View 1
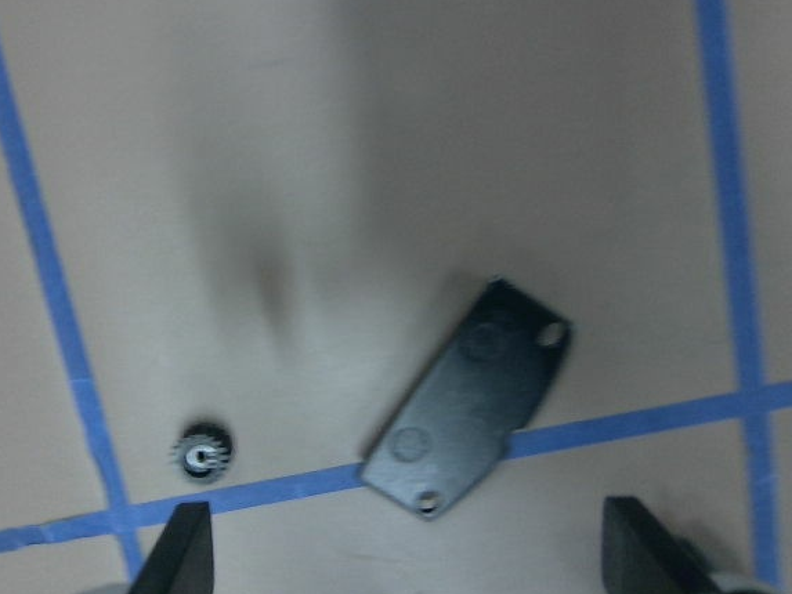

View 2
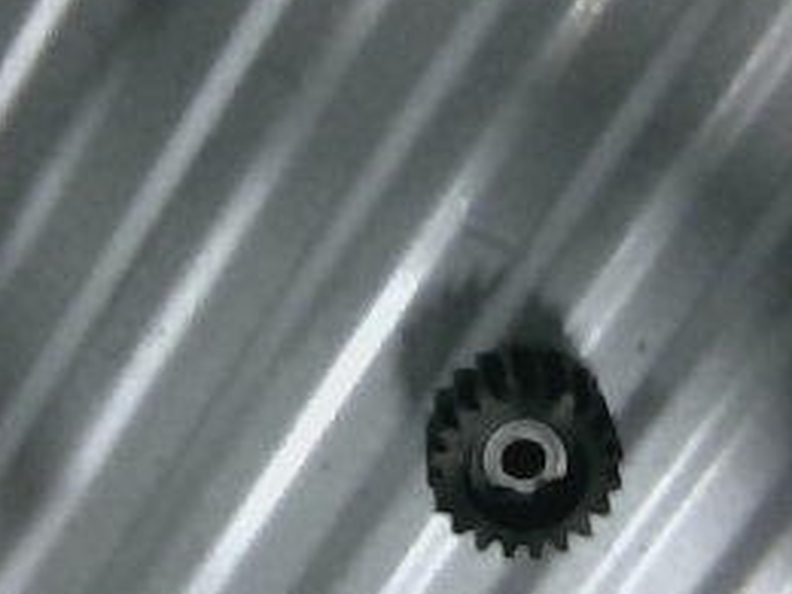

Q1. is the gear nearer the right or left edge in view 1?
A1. left

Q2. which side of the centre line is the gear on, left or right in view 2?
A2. right

